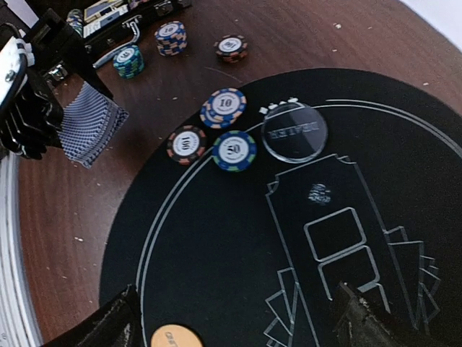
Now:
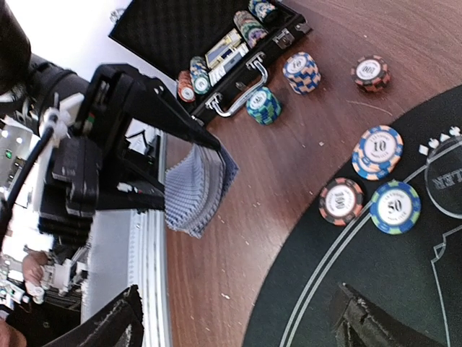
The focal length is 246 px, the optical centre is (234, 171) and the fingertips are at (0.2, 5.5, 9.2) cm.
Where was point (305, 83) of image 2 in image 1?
[171, 47]
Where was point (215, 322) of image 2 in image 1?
[71, 268]
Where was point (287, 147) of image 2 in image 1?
[143, 99]
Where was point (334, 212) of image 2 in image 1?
[180, 152]
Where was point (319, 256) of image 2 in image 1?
[166, 192]
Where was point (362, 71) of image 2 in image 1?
[224, 45]
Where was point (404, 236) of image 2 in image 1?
[241, 174]
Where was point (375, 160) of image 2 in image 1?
[220, 113]
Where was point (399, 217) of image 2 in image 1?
[237, 157]
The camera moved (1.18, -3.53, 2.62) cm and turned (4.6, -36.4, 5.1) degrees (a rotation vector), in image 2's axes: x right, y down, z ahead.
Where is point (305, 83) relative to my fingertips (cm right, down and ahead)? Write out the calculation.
Match in image 1: (171, 47)
Lens distortion: too large to triangulate
Depth ≈ 26.7 cm
Right of the camera ≈ 8.3 cm
Down from the camera ≈ -10.3 cm
From the fingertips = (right, down, depth) - fingertips = (8.3, -10.3, 26.7) - (0.2, 5.5, 9.2) = (8.1, -15.8, 17.5) cm
Would the fingertips close on that exact spot? no
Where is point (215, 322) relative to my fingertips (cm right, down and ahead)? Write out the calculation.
Match in image 1: (71, 268)
Lens distortion: too large to triangulate
Depth ≈ 24.2 cm
Right of the camera ≈ -2.2 cm
Down from the camera ≈ 17.1 cm
From the fingertips = (right, down, depth) - fingertips = (-2.2, 17.1, 24.2) - (0.2, 5.5, 9.2) = (-2.4, 11.6, 15.0) cm
Would the fingertips close on that exact spot? no
